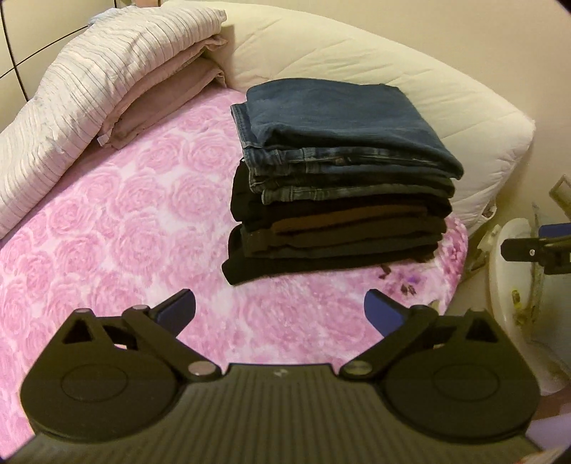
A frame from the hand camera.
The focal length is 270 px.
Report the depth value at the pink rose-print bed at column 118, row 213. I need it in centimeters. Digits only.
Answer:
49.5
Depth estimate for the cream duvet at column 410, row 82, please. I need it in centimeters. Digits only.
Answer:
45.9
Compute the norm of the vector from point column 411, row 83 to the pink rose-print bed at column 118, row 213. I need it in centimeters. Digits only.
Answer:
68.9
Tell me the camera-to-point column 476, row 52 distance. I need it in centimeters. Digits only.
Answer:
40.8
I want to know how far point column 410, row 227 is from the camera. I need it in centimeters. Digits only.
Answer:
38.5
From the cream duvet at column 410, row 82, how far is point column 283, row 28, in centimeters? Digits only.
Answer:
37.0
